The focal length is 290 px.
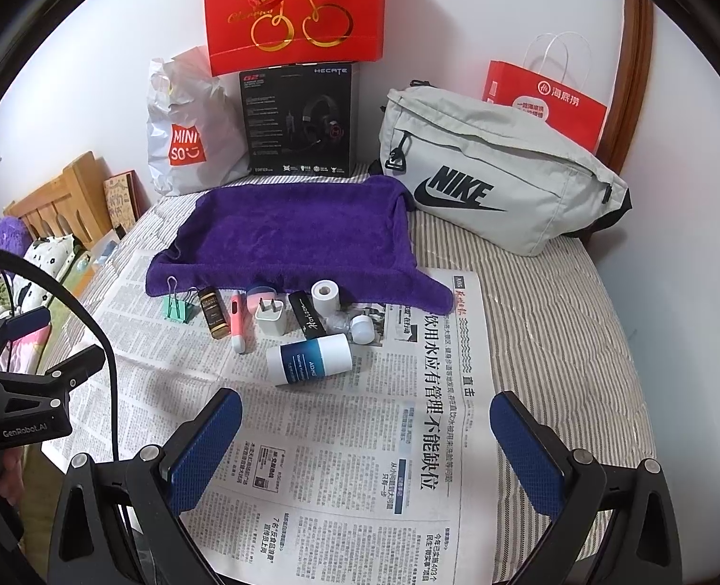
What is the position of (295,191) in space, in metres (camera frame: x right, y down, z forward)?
(-0.108, -0.168, 0.456)

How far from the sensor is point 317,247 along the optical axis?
39.1 centimetres

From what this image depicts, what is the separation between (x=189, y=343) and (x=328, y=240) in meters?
0.229

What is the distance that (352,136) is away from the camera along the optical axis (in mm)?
499

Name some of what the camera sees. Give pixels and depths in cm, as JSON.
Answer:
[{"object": "bottle", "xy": [310, 359], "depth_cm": 24.7}, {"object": "red paper bag", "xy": [545, 104], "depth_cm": 35.4}]

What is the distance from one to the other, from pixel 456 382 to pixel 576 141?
0.510 meters

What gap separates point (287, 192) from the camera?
45.7 centimetres

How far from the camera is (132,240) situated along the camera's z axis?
43.1 cm

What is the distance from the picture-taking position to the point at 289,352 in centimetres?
24.8

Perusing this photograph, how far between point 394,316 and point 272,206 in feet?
0.951

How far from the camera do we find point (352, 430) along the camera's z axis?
0.232 metres

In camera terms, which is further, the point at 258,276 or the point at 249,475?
the point at 258,276

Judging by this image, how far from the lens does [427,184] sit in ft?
1.373

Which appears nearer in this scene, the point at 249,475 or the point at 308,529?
the point at 308,529

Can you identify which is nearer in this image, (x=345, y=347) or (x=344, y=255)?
(x=345, y=347)

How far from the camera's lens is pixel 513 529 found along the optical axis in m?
0.162

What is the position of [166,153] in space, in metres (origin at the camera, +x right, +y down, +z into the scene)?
(-0.386, -0.282, 0.439)

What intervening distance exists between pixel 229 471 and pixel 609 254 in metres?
0.776
